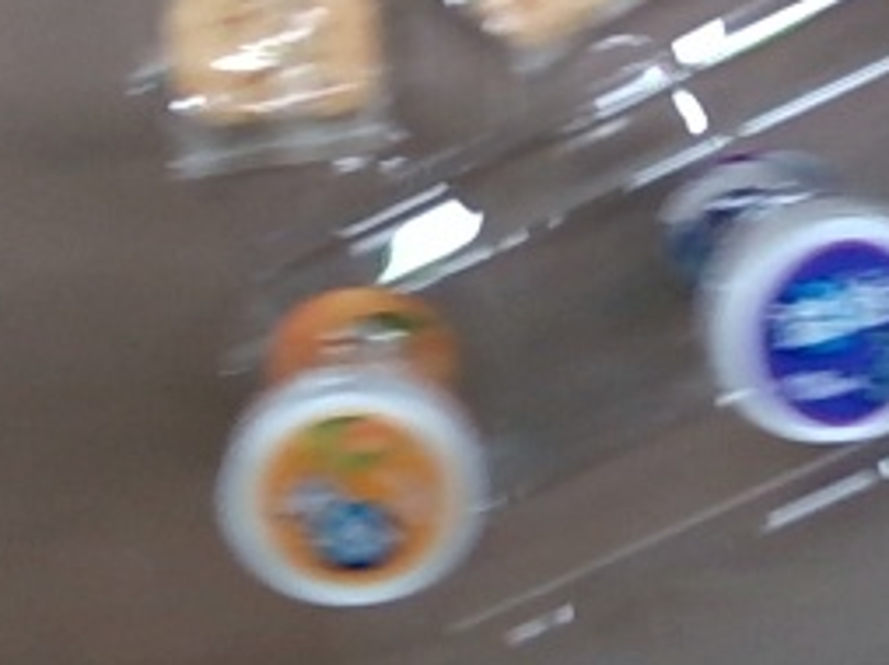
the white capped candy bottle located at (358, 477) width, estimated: 2.2 inches
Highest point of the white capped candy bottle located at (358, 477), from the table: 6.8 inches
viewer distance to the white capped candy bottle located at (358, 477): 12.0 inches
